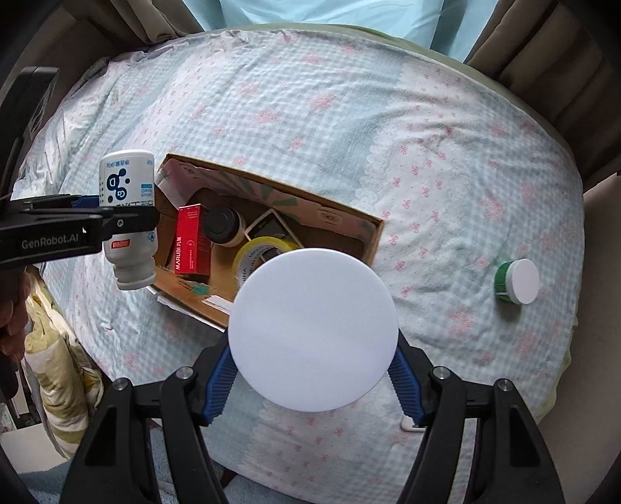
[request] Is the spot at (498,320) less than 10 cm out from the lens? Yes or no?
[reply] no
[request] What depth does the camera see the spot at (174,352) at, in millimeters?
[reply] 339 mm
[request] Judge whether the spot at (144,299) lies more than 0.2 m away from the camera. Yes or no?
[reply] yes
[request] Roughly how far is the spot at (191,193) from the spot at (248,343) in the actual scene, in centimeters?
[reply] 35.1 cm
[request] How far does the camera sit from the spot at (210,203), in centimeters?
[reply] 35.7 cm
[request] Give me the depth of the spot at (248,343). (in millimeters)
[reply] 86 mm
